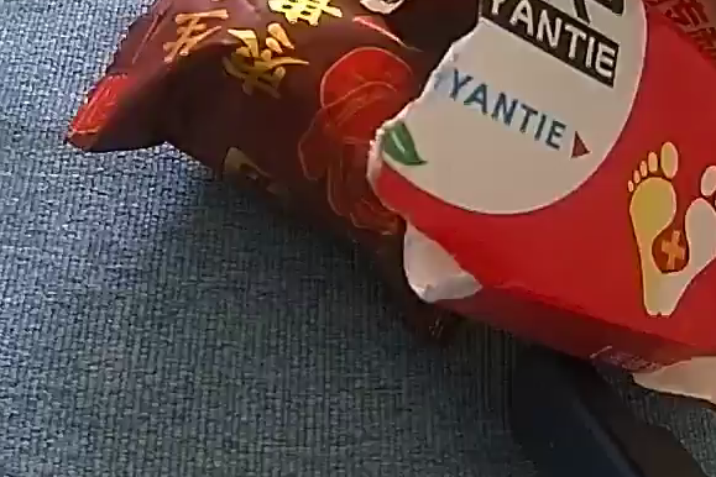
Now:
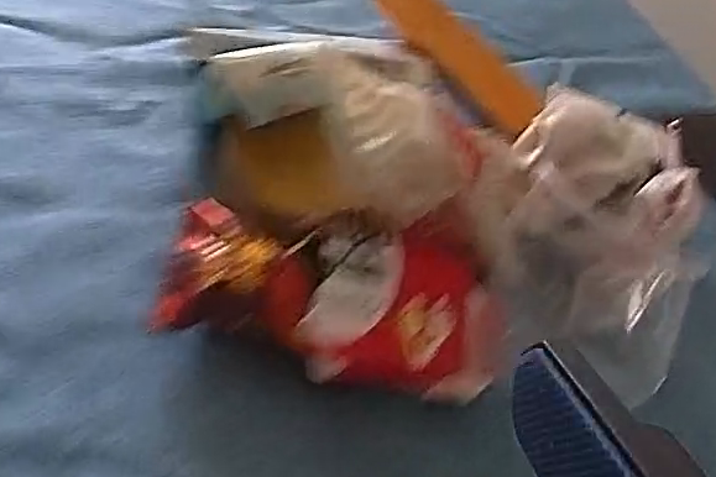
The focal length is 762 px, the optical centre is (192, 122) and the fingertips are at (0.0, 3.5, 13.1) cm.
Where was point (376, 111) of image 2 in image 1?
out of view
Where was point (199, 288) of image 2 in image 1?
[163, 61]
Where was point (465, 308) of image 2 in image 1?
out of view
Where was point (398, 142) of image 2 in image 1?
out of view
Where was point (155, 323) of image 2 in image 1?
[78, 127]
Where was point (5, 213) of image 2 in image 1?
out of view
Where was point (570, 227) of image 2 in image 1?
out of view
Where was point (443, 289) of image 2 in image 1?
[711, 156]
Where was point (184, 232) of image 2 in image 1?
out of view
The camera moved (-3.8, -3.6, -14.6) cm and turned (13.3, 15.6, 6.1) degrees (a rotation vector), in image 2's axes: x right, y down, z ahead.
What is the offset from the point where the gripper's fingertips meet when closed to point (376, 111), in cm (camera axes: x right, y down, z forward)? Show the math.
Match in image 1: out of view, so can't triangulate
Depth by eye: about 26.1 cm
Right of the camera = (x - centre x) * depth / focal length = (376 - 192) * 26.1 / 762 = 6.3 cm
Down from the camera = (y - centre y) * depth / focal length = (111 - 122) * 26.1 / 762 = -0.4 cm
Offset = (right, down, depth) - fingertips = (6.3, -0.4, 26.1) - (0.0, 3.5, 13.1) = (6.3, -3.9, 13.0) cm
Would closing now pinch that exact spot? no
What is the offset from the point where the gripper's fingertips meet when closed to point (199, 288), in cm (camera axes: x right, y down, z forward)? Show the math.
Match in image 1: (163, 61)
Lens distortion: small
Corrected for the turn = (163, 61) rotated by (-13.3, -15.6, -6.1) degrees = (-51, 256)
Parallax in x = -51 - 199 = -250 px
Pixels from centre = -51 - 192 = -243 px
Depth = (focal length * move right - pixels from centre * move ahead) / parallax = (762 * (-3.8) - (-243) * (-14.6)) / (-250) = (-2895.6 - 3547.8) / (-250) = -6443.4 / (-250) = 25.8 cm
Right of the camera = (x - centre x) * depth / focal length = (199 - 192) * 25.8 / 762 = 0.2 cm
Down from the camera = (y - centre y) * depth / focal length = (288 - 122) * 25.8 / 762 = 5.6 cm
Offset = (right, down, depth) - fingertips = (0.2, 5.6, 25.8) - (0.0, 3.5, 13.1) = (0.2, 2.1, 12.7) cm
Would closing now pinch that exact spot? no
